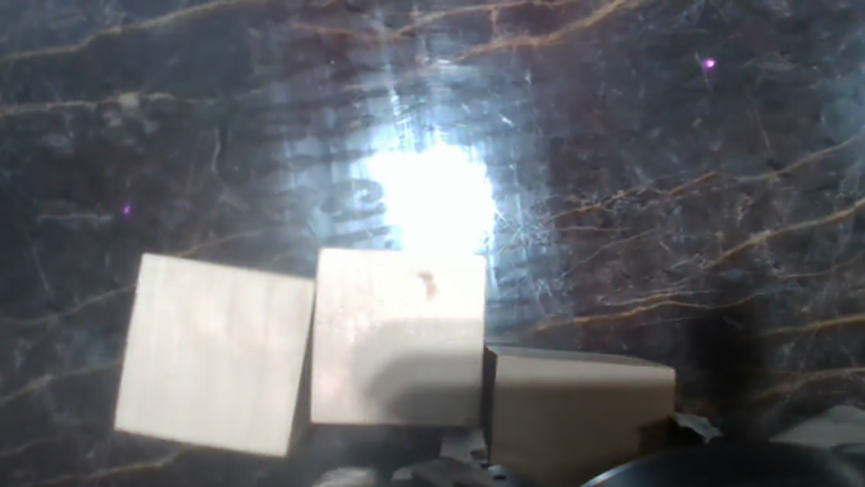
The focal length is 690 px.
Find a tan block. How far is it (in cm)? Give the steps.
Position in the image: (580, 402)
Endpoints: (493, 415), (648, 426)
Size in pixels = √((648 - 493)² + (426 - 415)²) = 155 px
Real size ≈ 4.0 cm
Distance from the camera = focal length × real size / size in pixels = 690 × 4.0 / 155 = 17.8 cm
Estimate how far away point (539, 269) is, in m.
0.247
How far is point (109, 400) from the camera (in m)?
0.241
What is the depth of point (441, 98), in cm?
24.5
